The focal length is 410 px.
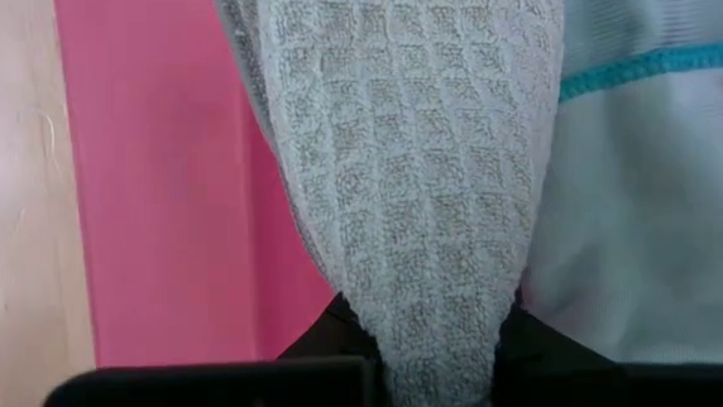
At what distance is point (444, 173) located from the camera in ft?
0.242

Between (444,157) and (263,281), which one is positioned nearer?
(444,157)

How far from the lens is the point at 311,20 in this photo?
3.11 inches

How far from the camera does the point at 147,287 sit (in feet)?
0.640

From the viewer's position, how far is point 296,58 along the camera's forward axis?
7.8 cm

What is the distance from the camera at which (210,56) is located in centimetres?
17.7

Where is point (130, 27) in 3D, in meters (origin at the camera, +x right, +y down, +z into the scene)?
(-0.102, -0.078, 0.185)

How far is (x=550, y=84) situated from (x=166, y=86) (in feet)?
0.530

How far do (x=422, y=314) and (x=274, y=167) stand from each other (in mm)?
119

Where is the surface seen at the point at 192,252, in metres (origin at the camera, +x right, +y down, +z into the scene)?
(-0.077, 0.022, 0.187)

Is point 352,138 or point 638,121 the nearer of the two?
point 352,138

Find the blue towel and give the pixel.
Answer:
[673,221]

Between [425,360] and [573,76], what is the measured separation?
0.099 meters

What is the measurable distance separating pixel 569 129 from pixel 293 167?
88mm

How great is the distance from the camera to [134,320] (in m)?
0.199

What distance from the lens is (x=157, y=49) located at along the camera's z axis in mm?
183

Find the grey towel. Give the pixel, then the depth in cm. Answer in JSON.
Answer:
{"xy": [420, 209], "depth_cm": 7.2}

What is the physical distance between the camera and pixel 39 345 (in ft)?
0.703

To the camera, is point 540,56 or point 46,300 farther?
point 46,300
